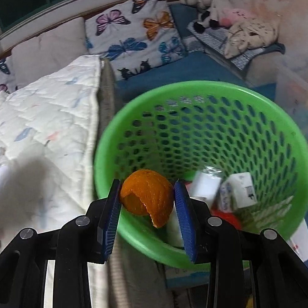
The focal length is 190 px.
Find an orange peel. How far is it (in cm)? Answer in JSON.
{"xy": [146, 197], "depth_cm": 10.7}
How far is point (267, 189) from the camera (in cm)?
25.9
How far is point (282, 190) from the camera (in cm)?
20.6
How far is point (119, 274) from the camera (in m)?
0.14
